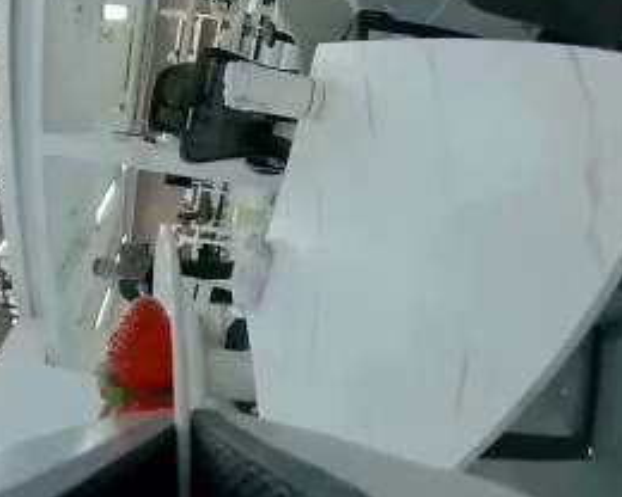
Q1. How far away from the viewer does the surface at [44, 194] sit in feet? Answer in JSON.
A1. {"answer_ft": 9.6}

Q2. What is the depth value of the surface at [49, 321] in feet? Answer in JSON.
A2. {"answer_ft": 12.4}

Q3. Between the surface at [383, 204] and the surface at [41, 357], which is at greater depth? Answer in JSON.
A3. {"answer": "surface at [41, 357]"}

Q4. Find the distance between the surface at [434, 123] and the camera. [feet] Answer in JSON.
A4. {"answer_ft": 1.2}

